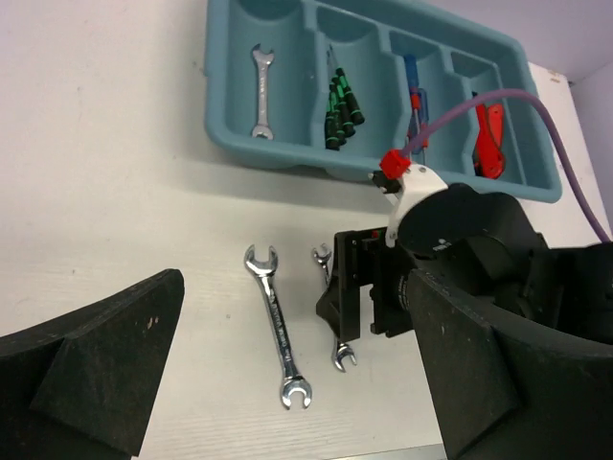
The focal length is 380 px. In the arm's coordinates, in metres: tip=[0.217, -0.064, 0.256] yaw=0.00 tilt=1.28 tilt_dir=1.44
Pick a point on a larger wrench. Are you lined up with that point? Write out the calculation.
Larger wrench: at (278, 326)
Spot straight below the gripper: (202, 336)
Error right in the image ≈ 0.078 m
Error up in the image ≈ 0.014 m
Image right, in the arm's axes = (cos(yaw), sin(yaw)) = (cos(0.00), sin(0.00)) = (1.000, 0.000)
Image up, in the arm's axes = (-sin(yaw), cos(yaw)) = (0.000, 1.000)
Move = error right × image right + error up × image up = 0.078 × (1.000, 0.000) + 0.014 × (0.000, 1.000) = (0.078, 0.014) m
Goal = tip + move = (0.217, -0.064) + (0.078, 0.014) = (0.295, -0.050) m
Distance to move = √(0.078² + 0.014²) = 0.079 m
Lined up (within 0.02 m)? 0.079 ≥ 0.02, so no
